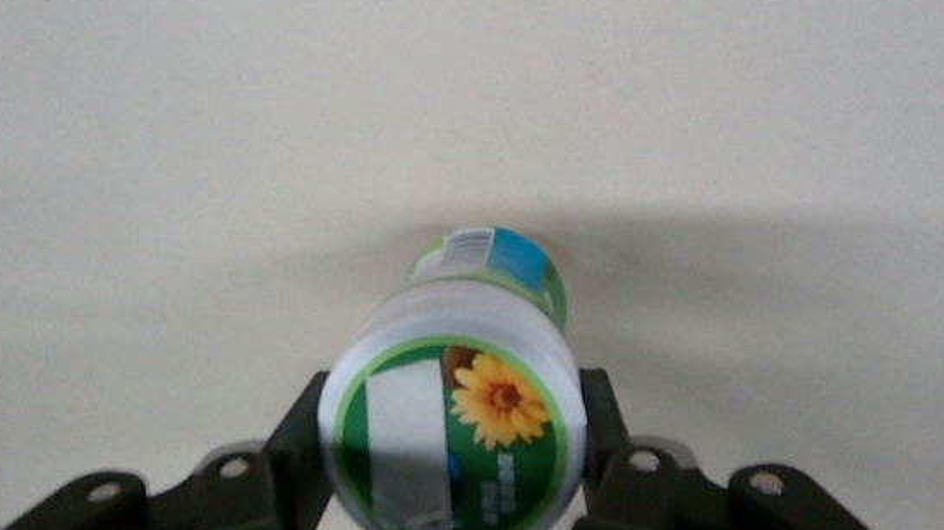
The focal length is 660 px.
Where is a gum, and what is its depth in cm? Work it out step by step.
Pixel: (453, 433)
Edges: (315, 424), (577, 376)
Size in pixels = sqrt((577 - 315)^2 + (424 - 376)^2) = 266 px
Physical size: about 5.2 cm
Depth = focal length * physical size / size in pixels = 660 * 5.2 / 266 = 12.9 cm
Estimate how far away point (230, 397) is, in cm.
23.5
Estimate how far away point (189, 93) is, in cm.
22.3
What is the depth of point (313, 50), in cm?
22.1
